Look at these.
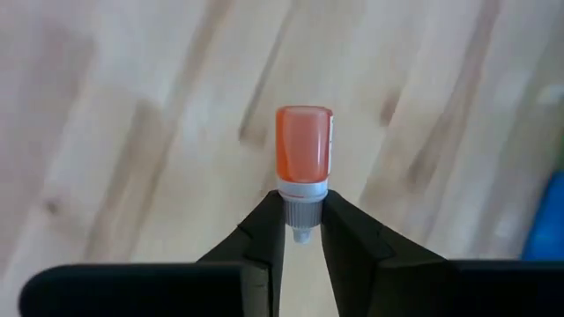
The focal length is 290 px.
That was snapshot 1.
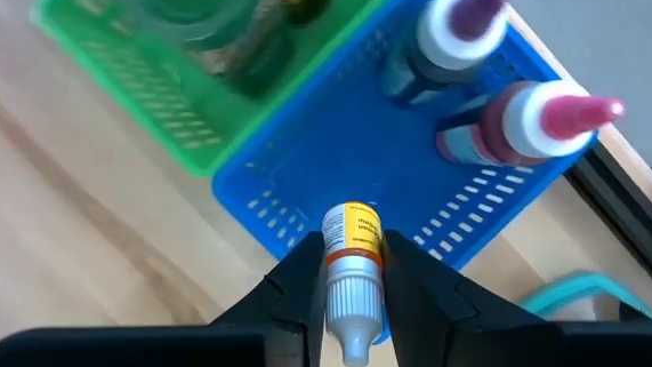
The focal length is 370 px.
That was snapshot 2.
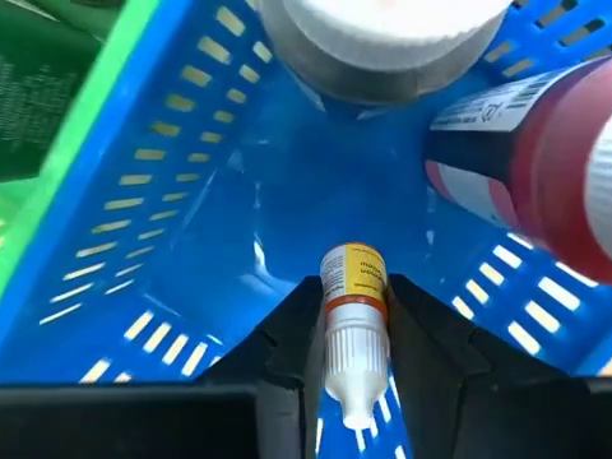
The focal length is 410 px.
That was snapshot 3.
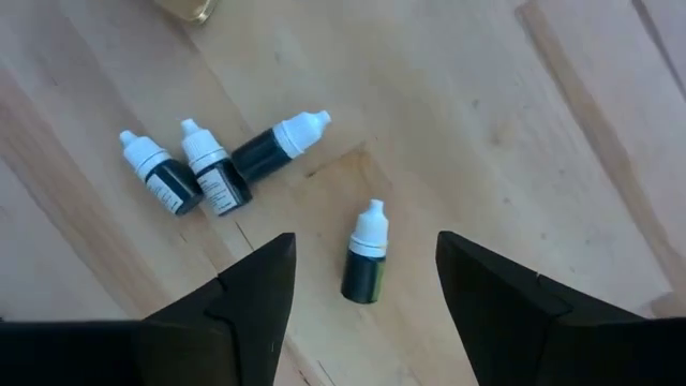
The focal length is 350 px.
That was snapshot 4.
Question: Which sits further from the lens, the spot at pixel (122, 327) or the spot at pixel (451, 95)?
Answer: The farther one is the spot at pixel (451, 95).

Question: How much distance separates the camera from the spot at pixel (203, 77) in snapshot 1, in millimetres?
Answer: 165 mm from the camera.

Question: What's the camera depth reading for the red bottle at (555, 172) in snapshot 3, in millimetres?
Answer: 54 mm or so.

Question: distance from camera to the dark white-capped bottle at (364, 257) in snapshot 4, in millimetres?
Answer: I'd say 162 mm.

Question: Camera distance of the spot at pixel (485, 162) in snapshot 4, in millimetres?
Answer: It's about 167 mm away.

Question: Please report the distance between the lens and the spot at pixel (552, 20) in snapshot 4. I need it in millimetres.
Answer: Estimated at 155 mm.

